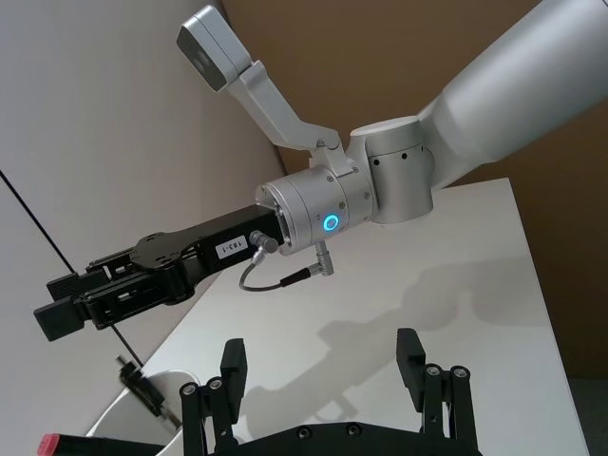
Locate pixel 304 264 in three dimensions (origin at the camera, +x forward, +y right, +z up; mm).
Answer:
(657, -2, -73)

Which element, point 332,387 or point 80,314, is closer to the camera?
point 80,314

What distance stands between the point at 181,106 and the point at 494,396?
618 millimetres

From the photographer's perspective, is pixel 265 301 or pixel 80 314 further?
pixel 265 301

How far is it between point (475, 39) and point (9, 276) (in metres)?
0.757

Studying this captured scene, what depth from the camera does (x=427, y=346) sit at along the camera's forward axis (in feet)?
1.343

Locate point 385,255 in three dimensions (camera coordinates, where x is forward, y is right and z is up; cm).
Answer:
(59.8, 12.7, -5.2)

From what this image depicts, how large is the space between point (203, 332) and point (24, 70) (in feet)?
1.316

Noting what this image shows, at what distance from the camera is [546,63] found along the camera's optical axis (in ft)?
0.777

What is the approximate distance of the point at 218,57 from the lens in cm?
23.5

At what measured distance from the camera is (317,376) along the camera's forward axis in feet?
1.355

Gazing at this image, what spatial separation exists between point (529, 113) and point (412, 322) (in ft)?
0.902

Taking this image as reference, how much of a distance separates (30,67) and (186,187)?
0.268 meters

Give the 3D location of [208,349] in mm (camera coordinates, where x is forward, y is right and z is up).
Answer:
(507, -132, -172)

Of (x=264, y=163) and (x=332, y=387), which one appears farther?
(x=264, y=163)

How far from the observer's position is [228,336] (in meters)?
0.521

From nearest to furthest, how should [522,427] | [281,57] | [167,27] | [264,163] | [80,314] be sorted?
[80,314]
[522,427]
[167,27]
[281,57]
[264,163]

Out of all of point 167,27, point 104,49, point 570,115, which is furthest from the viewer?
point 167,27

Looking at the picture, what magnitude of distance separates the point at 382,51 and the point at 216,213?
0.436 metres

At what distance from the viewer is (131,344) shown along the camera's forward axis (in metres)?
0.522

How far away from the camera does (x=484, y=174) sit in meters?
0.752

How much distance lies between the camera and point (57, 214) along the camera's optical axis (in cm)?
45.4

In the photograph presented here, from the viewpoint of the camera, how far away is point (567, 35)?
0.749 feet
